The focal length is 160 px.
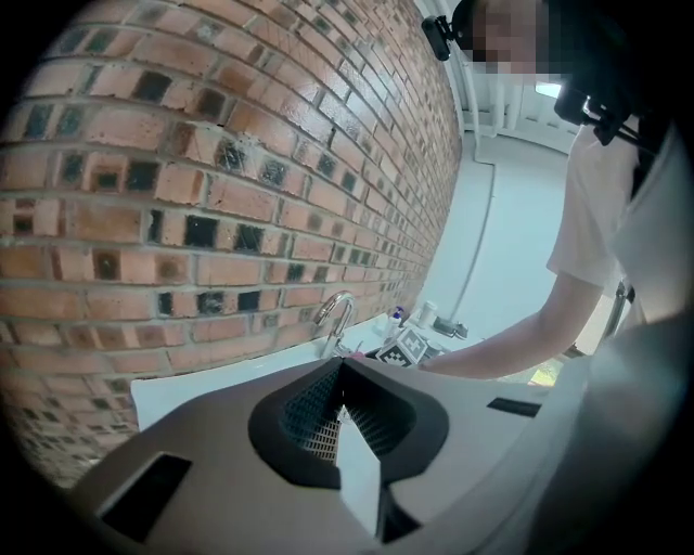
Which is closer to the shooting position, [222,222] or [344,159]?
[222,222]

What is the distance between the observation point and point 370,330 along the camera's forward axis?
0.75 meters

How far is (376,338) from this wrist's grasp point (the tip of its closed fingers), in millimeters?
676

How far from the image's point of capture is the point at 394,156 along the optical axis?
455 mm

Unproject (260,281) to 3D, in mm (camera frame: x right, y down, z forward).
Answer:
(-166, 12, 301)

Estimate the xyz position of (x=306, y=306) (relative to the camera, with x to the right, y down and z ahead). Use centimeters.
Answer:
(-10.3, 8.3, 42.4)

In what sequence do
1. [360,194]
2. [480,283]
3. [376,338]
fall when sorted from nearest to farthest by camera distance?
[360,194] < [376,338] < [480,283]

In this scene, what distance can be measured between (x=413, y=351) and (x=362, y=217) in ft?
1.22

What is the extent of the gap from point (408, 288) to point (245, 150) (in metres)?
1.19

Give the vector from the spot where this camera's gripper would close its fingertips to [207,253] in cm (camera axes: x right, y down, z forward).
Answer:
(-22.2, -8.8, 9.9)

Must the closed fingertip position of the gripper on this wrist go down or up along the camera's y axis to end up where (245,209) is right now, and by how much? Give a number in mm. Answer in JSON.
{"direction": "up", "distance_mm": 159}

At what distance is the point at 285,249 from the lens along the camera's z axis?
0.32 m

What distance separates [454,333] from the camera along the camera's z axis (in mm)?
1098

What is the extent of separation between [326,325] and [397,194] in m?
0.54

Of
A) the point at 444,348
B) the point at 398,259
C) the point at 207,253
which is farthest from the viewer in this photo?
the point at 444,348

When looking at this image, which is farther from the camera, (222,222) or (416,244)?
(416,244)

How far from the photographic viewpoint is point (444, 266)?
1472mm

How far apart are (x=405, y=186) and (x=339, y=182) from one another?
14.38 inches

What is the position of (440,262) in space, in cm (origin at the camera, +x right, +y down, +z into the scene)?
(95.6, -12.5, 149.1)

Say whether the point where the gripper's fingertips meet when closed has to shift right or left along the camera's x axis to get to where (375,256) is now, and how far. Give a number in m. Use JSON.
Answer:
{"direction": "right", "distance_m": 0.107}

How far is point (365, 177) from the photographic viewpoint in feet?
1.32

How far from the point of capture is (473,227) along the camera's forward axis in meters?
1.30

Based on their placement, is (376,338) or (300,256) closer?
(300,256)

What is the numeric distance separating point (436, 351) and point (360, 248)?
0.55 metres

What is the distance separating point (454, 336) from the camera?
3.550 ft

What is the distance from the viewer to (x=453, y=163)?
1.07 metres

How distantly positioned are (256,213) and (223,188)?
0.07 m
